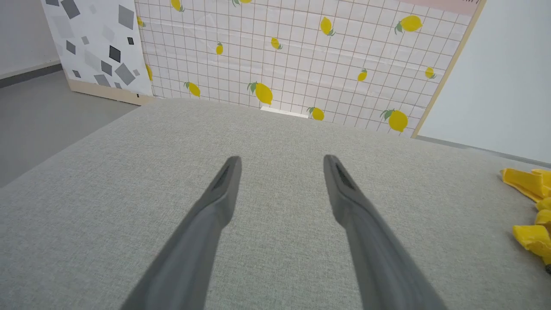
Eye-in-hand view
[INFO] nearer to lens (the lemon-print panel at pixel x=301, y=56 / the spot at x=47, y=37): the lemon-print panel at pixel x=301, y=56
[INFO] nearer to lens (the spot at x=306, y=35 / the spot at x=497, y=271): the spot at x=497, y=271
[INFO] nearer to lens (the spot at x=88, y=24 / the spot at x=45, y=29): the spot at x=88, y=24
